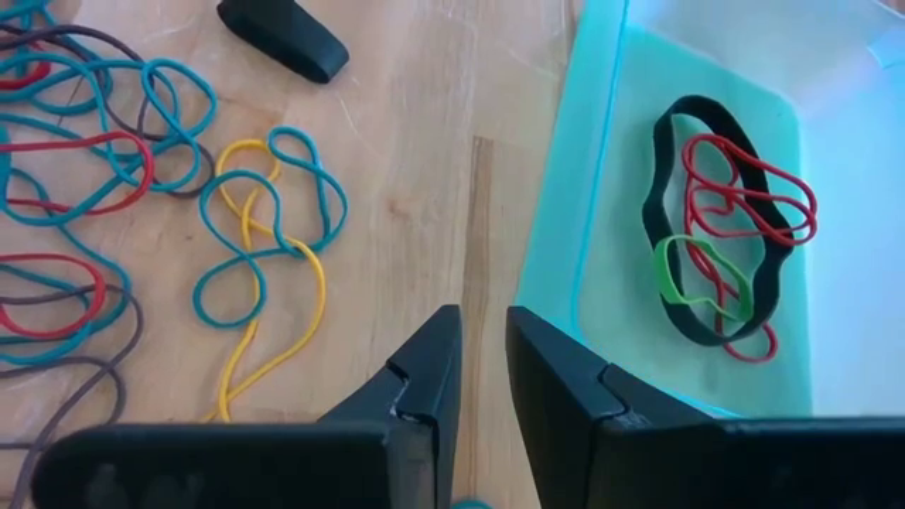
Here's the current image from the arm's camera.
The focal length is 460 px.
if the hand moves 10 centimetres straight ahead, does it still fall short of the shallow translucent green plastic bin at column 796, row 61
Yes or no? Yes.
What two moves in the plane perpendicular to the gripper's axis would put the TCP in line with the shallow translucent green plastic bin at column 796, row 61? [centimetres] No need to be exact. Right by 21 centimetres, up by 7 centimetres.
